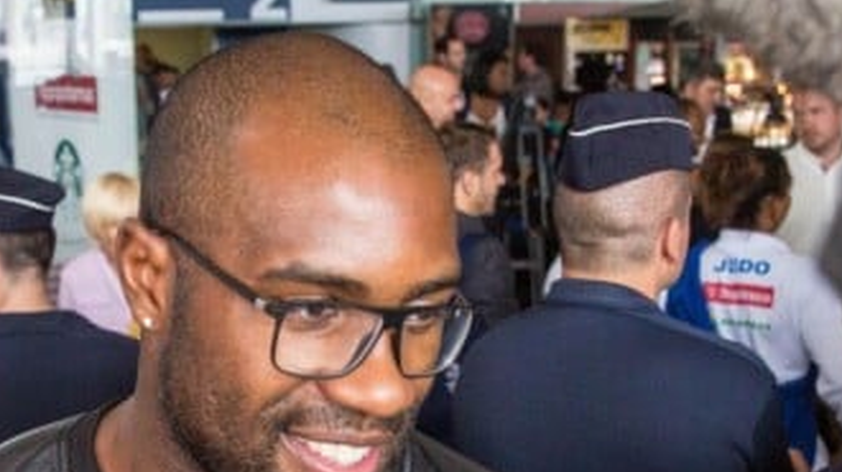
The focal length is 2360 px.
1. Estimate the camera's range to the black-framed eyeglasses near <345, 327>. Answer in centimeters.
It's roughly 127cm from the lens.
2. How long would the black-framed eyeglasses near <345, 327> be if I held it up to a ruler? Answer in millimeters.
I make the black-framed eyeglasses near <345, 327> about 179mm.
